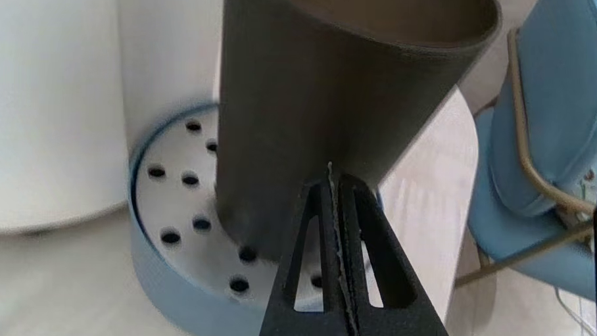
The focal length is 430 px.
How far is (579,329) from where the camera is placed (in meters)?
1.23

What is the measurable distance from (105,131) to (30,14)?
0.186ft

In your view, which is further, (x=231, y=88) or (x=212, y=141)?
(x=212, y=141)

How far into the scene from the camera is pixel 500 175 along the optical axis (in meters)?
0.79

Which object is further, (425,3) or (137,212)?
(137,212)

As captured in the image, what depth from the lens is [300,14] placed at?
91mm

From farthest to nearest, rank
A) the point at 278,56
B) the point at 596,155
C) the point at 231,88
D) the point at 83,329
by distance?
the point at 596,155, the point at 83,329, the point at 231,88, the point at 278,56

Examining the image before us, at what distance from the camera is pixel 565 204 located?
64.5cm

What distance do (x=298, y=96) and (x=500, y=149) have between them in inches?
31.58

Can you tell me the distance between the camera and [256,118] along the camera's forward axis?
12.0 cm

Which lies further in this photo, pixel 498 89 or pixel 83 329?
pixel 498 89

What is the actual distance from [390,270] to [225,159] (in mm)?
73

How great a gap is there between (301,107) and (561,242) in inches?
29.24

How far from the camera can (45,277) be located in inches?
7.72

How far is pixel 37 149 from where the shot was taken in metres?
0.16

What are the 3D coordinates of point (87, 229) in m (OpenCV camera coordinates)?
(-0.109, 0.032, 0.217)

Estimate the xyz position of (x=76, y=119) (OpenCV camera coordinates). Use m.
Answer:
(-0.082, -0.018, 0.158)

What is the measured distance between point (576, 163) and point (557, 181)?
45mm

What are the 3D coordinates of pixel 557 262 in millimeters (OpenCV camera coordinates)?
(469, 172, 768)

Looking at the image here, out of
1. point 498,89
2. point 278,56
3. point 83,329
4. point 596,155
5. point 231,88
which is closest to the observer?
point 278,56

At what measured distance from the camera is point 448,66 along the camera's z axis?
10.2 cm

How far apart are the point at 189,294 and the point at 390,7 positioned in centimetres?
12.8

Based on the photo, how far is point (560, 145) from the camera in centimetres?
62.3
